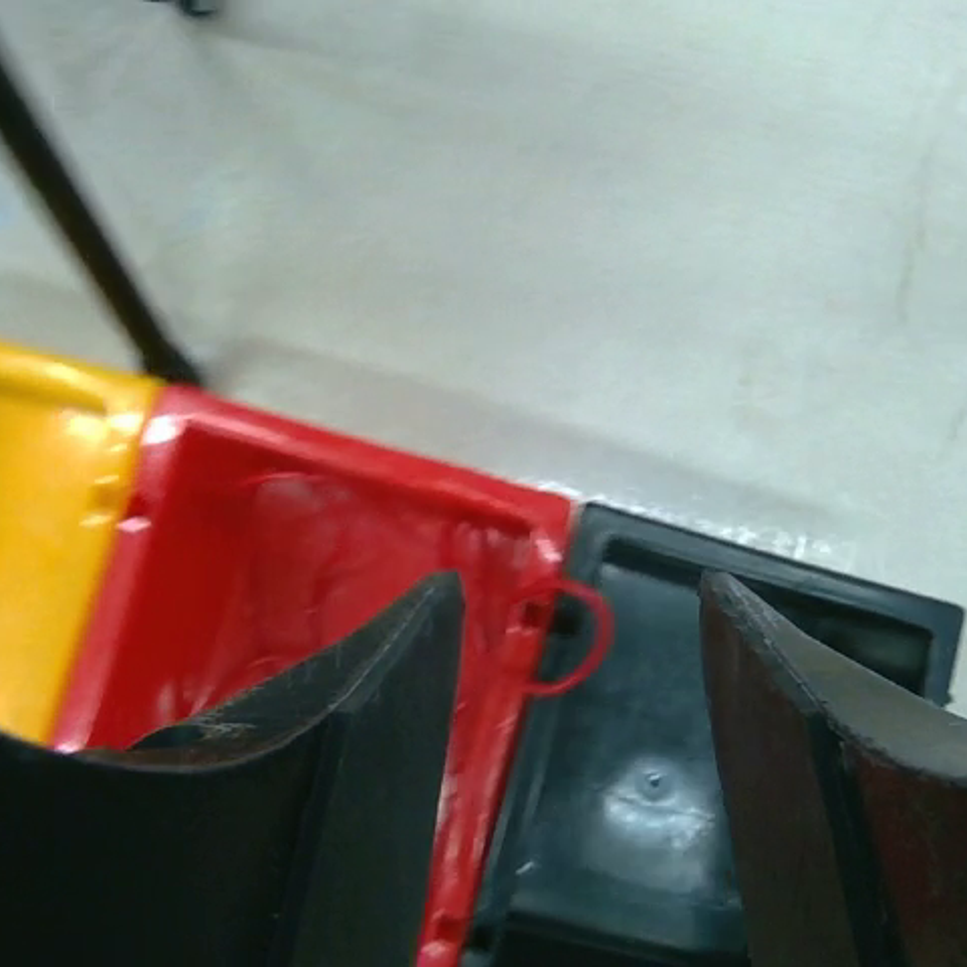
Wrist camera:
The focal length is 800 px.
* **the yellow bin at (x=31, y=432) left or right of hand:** Left
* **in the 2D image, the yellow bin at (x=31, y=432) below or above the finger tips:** Above
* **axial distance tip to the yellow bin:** 0.116 m
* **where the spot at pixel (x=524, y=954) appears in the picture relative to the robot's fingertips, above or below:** Below
